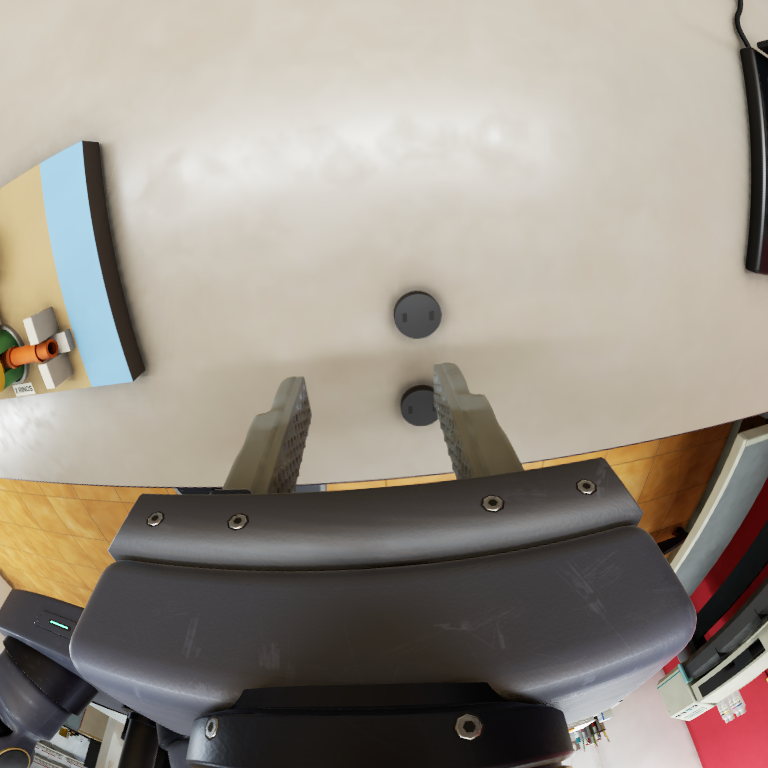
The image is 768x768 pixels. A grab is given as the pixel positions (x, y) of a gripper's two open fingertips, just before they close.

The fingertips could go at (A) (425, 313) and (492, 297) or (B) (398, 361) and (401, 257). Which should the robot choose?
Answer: B

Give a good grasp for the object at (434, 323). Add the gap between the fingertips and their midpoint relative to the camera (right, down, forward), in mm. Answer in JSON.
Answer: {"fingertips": [[379, 326], [451, 297]], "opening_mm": 54, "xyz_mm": [22, -50, 260]}

